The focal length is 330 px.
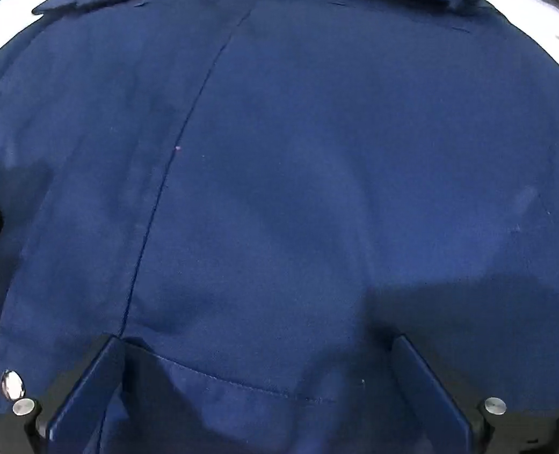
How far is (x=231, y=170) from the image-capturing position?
0.471ft

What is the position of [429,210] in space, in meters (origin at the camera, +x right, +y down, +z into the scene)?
(0.064, -0.007, 0.131)

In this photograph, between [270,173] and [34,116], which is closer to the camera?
[270,173]

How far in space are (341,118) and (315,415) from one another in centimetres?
13.3

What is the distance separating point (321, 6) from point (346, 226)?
8.25 inches

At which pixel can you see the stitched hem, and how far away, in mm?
[263, 390], 103 mm

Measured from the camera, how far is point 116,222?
134 millimetres

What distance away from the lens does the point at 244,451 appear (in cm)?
9.5

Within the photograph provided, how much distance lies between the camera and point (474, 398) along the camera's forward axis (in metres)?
0.067

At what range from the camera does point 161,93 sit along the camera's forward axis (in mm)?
175

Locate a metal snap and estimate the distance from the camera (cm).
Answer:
(13, 383), 10.2 cm

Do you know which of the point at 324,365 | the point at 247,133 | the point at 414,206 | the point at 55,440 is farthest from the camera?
the point at 247,133

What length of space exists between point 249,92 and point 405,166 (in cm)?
9.1

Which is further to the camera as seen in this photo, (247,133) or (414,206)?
(247,133)

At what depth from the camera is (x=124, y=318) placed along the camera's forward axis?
11.5 cm

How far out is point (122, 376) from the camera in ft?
0.327

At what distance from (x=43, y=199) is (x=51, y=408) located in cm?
12.4

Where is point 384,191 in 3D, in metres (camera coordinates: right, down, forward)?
(0.044, -0.015, 0.136)

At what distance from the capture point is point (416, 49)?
195mm
